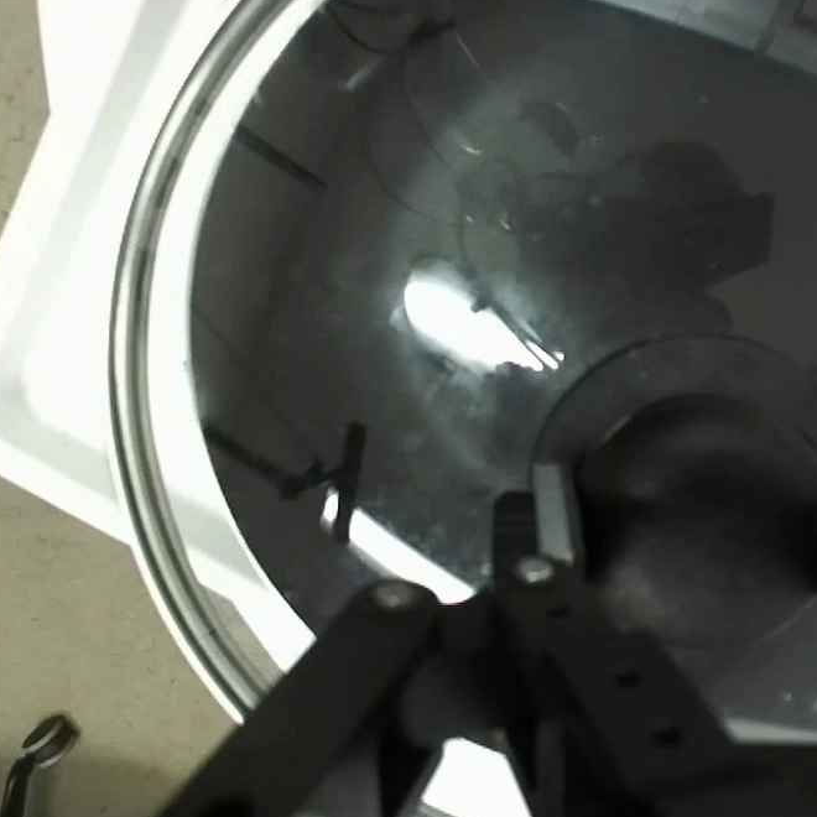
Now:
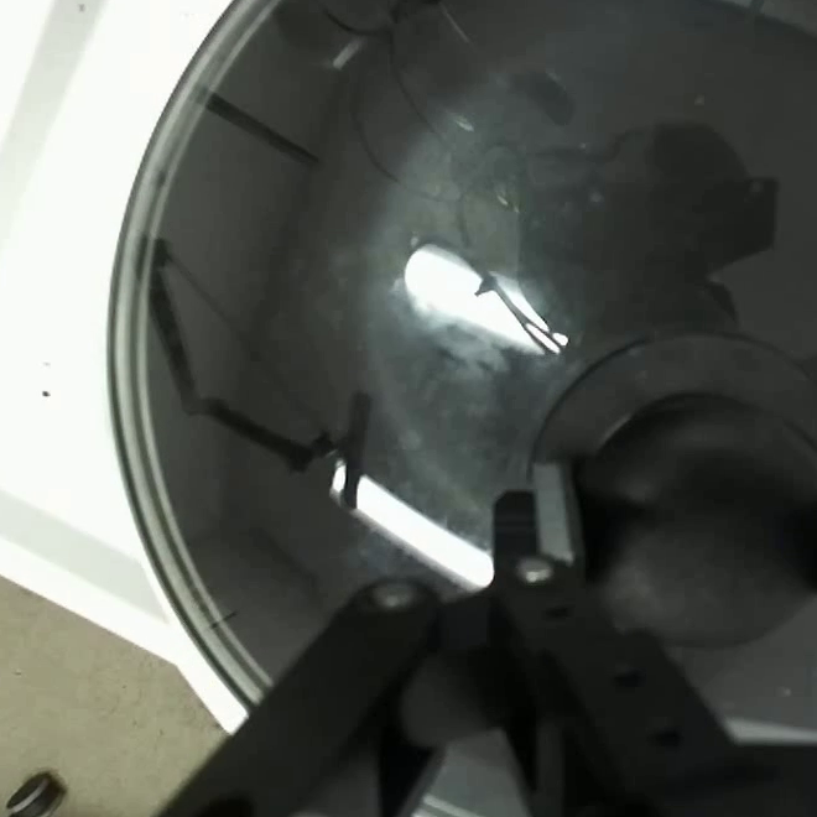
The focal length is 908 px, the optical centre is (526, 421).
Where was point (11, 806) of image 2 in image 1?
[26, 746]
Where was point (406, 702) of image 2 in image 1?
on the gripper
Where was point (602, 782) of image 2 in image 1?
on the gripper
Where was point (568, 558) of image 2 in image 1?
on the gripper
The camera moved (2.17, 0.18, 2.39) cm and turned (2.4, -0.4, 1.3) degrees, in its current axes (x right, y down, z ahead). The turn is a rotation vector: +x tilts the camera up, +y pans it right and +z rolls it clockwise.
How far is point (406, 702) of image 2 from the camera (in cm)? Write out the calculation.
Match in image 1: it moves with the camera, so can't triangulate
Depth ≈ 10.6 cm
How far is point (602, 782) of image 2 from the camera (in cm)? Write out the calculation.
Match in image 1: it moves with the camera, so can't triangulate
Depth ≈ 9.0 cm
